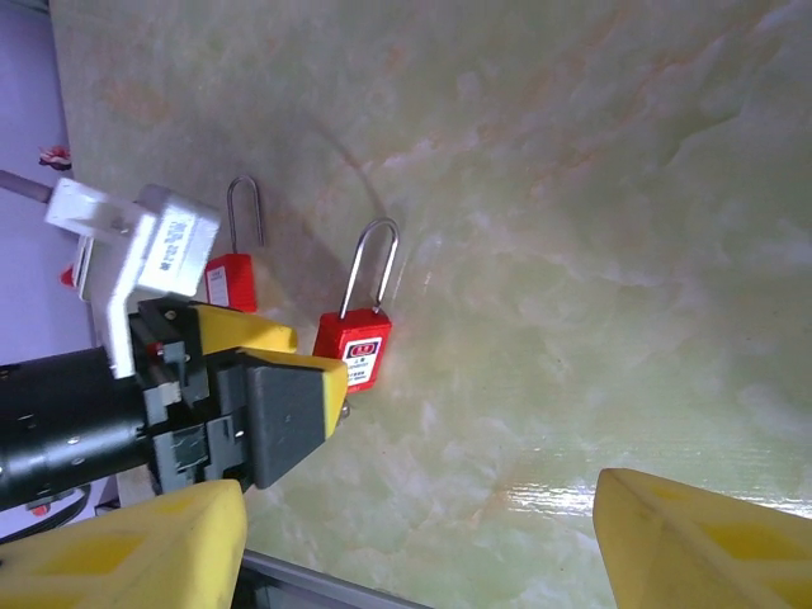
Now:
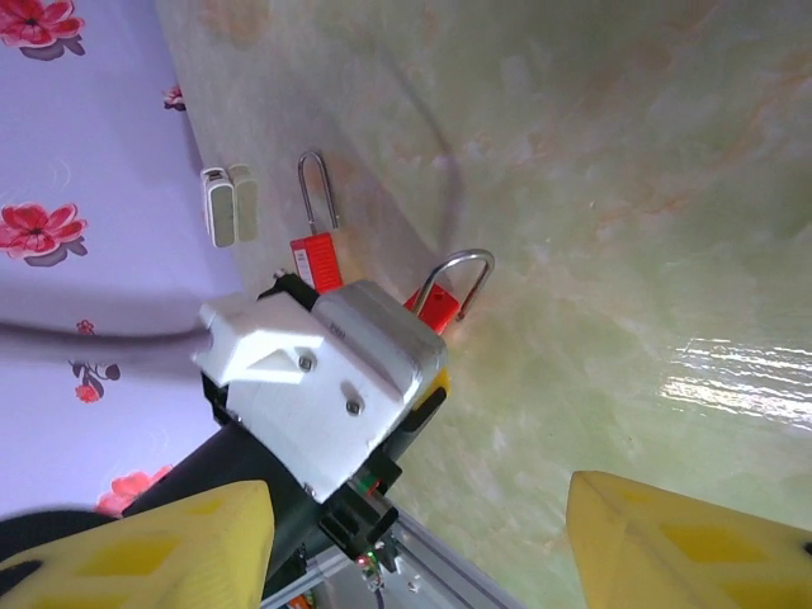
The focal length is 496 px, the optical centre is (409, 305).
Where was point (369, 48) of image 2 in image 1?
[331, 79]
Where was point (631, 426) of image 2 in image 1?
[560, 349]
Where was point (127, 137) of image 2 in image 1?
out of view
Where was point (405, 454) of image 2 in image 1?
[307, 483]
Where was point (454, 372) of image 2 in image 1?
[385, 360]
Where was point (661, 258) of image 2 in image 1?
[582, 198]
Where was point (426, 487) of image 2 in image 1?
[331, 515]
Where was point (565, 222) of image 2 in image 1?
[505, 188]
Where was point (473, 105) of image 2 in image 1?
[429, 112]
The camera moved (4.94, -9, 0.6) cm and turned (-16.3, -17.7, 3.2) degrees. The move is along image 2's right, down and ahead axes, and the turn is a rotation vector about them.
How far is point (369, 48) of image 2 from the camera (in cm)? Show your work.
Same point in image 1: (331, 79)
Lens distortion: small
Without the rotation = (331, 79) rotated by (16.3, 17.7, -3.2) degrees = (467, -120)
Shift in y = -120 − 48 = -168 px
Pixels from centre = -120 − 305 = -425 px
Depth = (focal length × move down − pixels from centre × move ahead) / shift = (496 × (-9) − (-425) × 0.6) / (-168) = (-4464 − (-255)) / (-168) = -4209 / (-168) = 25.1 cm
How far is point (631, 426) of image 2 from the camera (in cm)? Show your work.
Same point in image 1: (560, 349)
Lens distortion: small
Without the rotation = (560, 349) rotated by (16.3, 17.7, -3.2) degrees = (756, 186)
Shift in y = 186 − 426 = -240 px
Pixels from centre = 186 − 305 = -119 px
Depth = (focal length × move down − pixels from centre × move ahead) / shift = (496 × (-9) − (-119) × 0.6) / (-240) = (-4464 − (-71.4)) / (-240) = -4392.6 / (-240) = 18.3 cm
